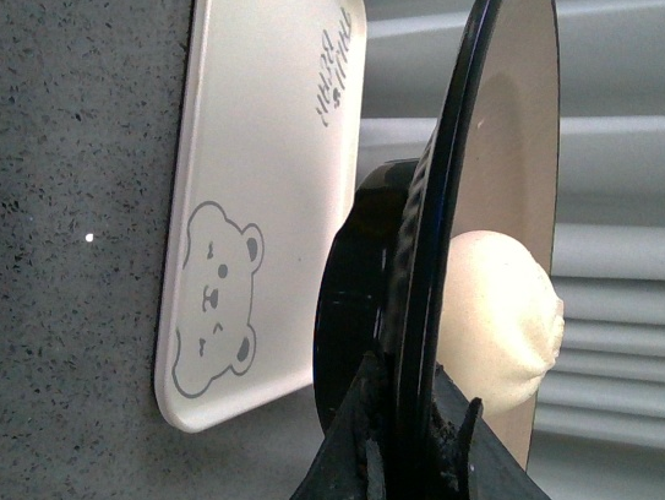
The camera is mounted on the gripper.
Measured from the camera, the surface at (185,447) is 27.7 cm away.
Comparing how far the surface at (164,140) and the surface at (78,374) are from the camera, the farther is the surface at (164,140).
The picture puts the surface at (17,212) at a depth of 17.8 cm.
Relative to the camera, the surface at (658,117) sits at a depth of 45.9 cm.
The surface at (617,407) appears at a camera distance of 44.3 cm.
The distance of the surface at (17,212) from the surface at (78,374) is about 7.2 cm.
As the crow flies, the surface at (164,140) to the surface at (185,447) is 17.1 cm.
